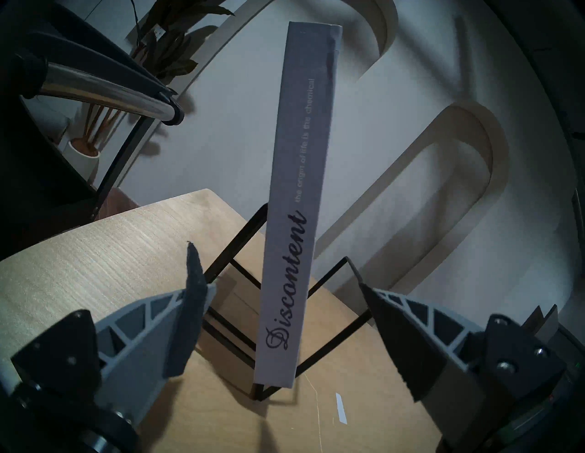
breadth of the book at x=297, y=202 (inches) = 1
nearest to cam (the table at x=94, y=253|the book at x=297, y=202) = book
spatial distance the rack at x=244, y=236 to the book at x=297, y=202 (inches) = 2
